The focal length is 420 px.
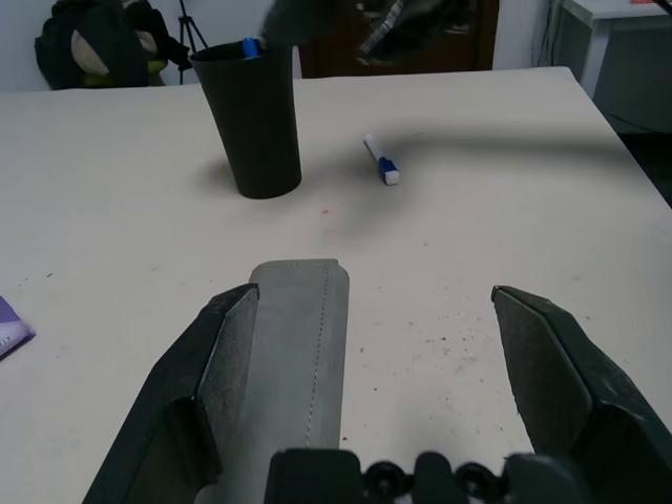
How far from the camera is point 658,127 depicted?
165.8cm

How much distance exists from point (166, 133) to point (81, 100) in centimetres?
33.5

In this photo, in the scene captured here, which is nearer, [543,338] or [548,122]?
[543,338]

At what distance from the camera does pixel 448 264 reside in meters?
0.272

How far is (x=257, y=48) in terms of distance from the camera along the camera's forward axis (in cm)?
34.7

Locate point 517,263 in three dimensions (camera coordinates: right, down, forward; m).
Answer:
(0.117, 0.006, 0.267)

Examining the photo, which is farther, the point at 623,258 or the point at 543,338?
the point at 623,258

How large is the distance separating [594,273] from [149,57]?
1.678 m

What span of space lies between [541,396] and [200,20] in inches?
90.51

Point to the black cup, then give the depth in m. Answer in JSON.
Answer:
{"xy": [252, 117], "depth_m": 0.326}

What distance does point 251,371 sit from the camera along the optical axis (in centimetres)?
18.8

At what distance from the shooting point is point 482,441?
17.5 centimetres

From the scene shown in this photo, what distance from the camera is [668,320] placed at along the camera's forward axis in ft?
0.717

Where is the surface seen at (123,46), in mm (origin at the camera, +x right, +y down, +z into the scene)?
(-720, -701, 1374)

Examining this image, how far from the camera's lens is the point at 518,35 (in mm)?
1725

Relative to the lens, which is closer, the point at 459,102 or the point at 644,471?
the point at 644,471

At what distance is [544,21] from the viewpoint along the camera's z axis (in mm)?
1678
